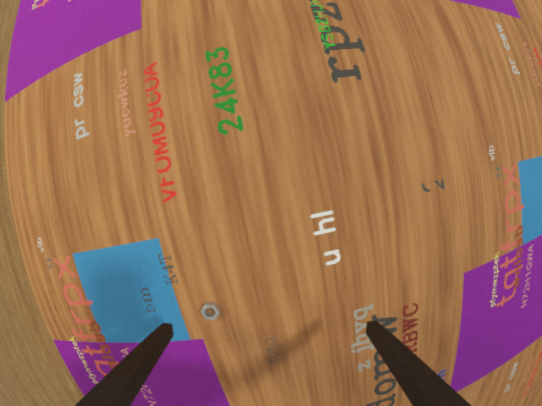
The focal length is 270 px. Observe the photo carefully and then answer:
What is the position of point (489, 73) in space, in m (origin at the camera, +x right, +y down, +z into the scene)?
(0.162, -0.097, 0.137)

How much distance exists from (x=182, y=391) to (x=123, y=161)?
162 mm

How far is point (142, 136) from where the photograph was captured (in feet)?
0.453

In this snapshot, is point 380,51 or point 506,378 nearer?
point 380,51

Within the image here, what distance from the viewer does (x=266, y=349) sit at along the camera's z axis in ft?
0.493

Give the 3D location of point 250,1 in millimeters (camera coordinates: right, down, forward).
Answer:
(-13, -123, 132)

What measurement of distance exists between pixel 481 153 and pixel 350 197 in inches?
4.12

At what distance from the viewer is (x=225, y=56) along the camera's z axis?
0.443 feet

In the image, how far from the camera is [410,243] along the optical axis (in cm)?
14.6

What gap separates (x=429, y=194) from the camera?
0.472 ft

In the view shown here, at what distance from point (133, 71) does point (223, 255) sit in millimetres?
123

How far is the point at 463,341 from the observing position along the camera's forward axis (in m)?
0.154

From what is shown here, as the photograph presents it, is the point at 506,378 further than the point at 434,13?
Yes

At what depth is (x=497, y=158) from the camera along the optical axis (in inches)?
5.61

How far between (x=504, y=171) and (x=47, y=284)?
34.8 centimetres

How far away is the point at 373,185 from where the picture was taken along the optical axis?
0.468 ft

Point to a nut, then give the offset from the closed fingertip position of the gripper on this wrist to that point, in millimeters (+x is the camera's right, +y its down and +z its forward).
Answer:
(210, 315), offset (-35, 6, 33)

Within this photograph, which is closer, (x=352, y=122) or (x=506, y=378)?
(x=352, y=122)
